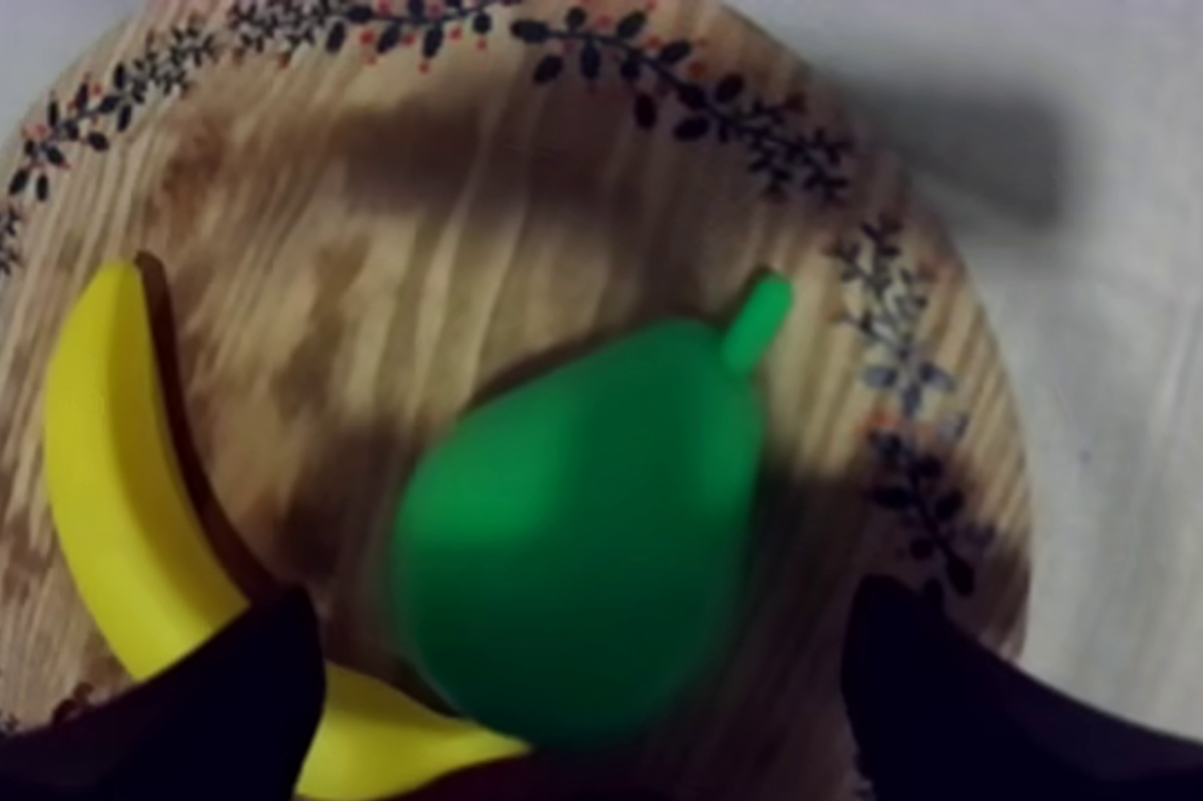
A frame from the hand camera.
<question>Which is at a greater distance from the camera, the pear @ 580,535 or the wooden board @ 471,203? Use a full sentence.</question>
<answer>Comparing the wooden board @ 471,203 and the pear @ 580,535, the more distant object is the wooden board.</answer>
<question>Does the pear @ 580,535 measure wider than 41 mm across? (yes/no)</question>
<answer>Yes</answer>
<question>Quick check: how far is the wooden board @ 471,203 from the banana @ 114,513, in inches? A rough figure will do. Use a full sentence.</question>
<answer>The actual distance between the wooden board @ 471,203 and the banana @ 114,513 is close to 4 in.</answer>
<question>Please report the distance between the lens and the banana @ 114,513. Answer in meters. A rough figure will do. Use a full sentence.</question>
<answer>The depth of the banana @ 114,513 is 0.16 m.</answer>
